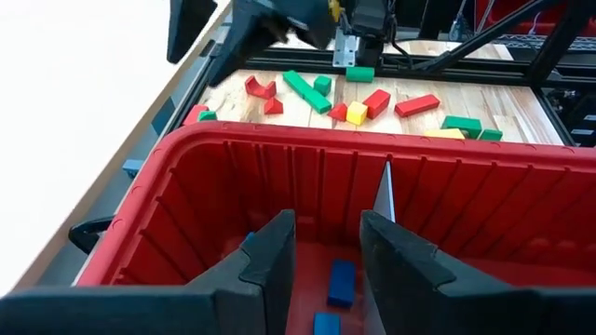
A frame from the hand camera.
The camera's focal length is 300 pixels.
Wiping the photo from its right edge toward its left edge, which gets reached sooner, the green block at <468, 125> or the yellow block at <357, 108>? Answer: the green block
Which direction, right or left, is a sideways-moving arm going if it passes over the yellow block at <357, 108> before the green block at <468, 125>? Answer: right
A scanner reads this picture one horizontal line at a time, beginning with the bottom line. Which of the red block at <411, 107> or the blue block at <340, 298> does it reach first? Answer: the blue block
